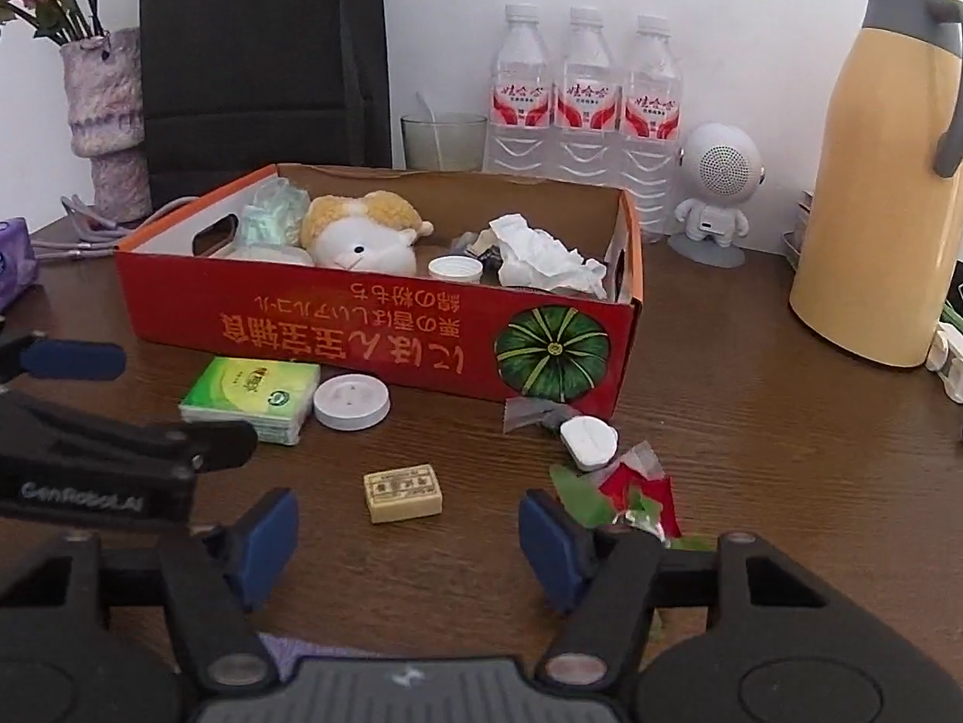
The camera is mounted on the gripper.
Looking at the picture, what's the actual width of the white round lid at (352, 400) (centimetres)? 4.1cm
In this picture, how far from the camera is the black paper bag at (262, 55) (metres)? 0.473m
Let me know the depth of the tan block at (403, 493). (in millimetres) 240mm
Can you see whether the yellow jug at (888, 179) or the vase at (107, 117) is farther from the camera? The vase
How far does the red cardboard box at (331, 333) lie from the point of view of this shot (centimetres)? 31.8cm
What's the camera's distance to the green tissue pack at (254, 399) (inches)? 11.2in
